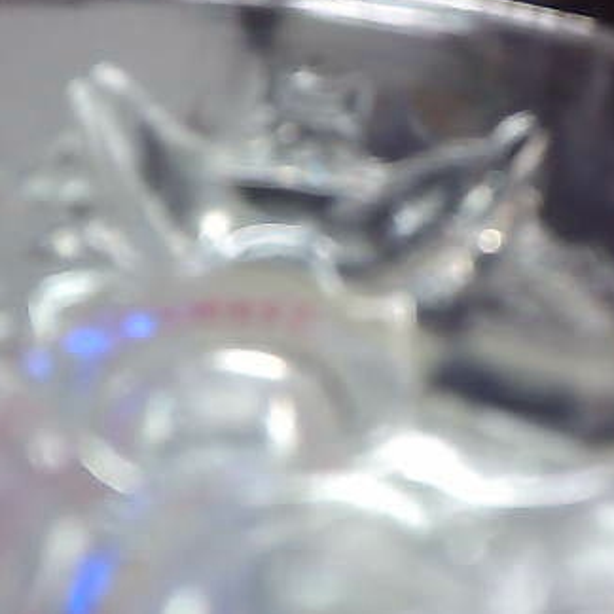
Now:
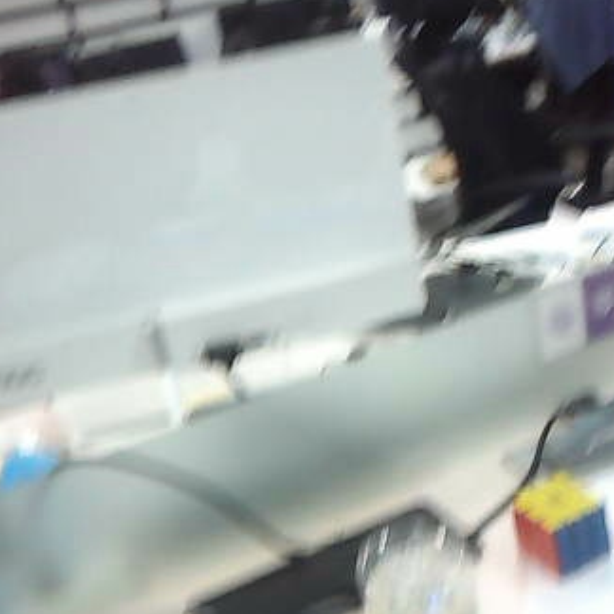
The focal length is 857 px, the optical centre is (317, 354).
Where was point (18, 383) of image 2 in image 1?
out of view
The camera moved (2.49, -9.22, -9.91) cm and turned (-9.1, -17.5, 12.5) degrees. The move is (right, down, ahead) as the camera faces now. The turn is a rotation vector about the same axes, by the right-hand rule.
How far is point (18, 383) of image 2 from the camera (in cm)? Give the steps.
In image 1: out of view, so can't triangulate
Estimated depth ≈ 93.7 cm
